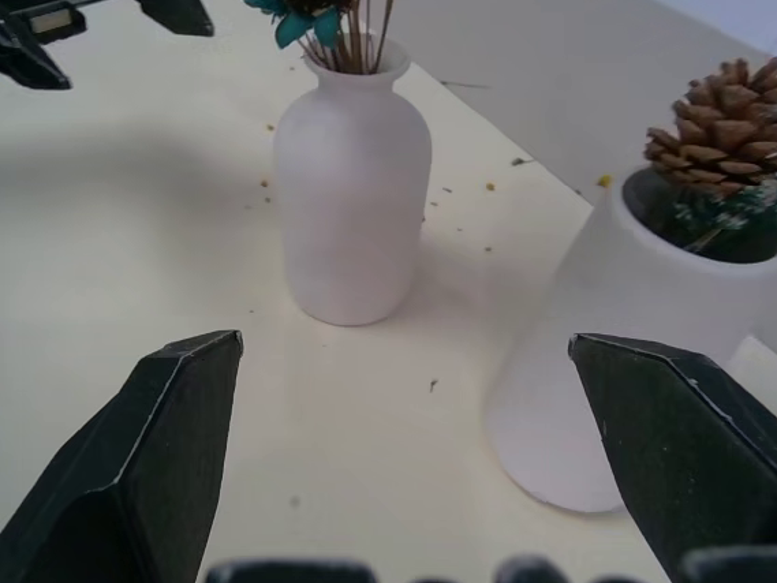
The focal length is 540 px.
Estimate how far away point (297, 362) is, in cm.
29.0
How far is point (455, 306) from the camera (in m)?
0.326
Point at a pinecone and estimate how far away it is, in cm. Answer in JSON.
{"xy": [736, 138], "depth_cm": 15.3}
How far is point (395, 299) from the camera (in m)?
0.308
